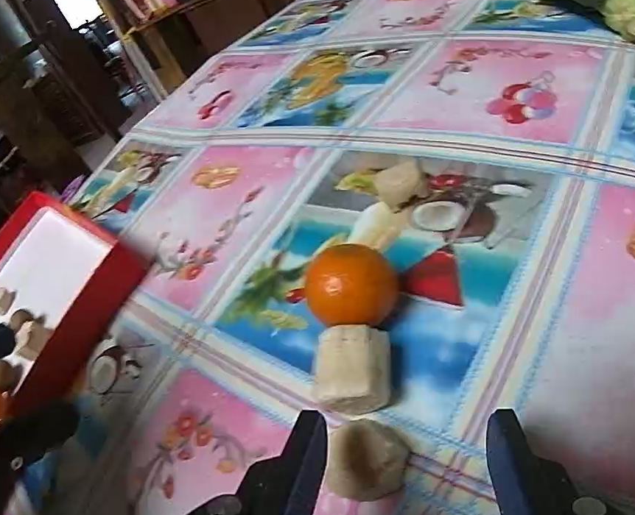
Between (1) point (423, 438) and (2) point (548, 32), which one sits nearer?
(1) point (423, 438)

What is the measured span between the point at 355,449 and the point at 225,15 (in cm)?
171.3

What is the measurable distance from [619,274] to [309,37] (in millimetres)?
418

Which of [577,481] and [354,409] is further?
[354,409]

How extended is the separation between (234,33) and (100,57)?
2611mm

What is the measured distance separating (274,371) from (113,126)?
4.221 feet

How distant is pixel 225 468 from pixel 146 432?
0.06 m

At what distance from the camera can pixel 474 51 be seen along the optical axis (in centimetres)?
29.5

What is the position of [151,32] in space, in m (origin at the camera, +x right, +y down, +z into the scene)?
(-0.845, -1.095, 1.908)

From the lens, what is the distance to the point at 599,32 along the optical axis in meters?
0.26

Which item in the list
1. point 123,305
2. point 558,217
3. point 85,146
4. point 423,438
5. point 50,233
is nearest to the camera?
point 423,438

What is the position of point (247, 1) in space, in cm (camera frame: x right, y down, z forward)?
(-27.8, -88.1, 137.9)

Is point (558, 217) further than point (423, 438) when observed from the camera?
Yes

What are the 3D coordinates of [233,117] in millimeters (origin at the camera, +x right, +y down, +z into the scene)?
(-77, -123, 381)

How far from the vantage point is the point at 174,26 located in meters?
1.94

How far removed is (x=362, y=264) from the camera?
0.16m

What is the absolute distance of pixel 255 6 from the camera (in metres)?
1.38

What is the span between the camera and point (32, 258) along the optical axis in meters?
0.38

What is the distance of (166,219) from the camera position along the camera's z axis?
12.31 inches

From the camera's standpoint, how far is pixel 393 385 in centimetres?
15.5

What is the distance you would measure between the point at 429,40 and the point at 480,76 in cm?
9.2

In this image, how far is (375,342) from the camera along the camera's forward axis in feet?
0.49

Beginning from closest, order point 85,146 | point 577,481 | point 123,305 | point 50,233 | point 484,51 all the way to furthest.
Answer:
point 577,481
point 123,305
point 484,51
point 50,233
point 85,146
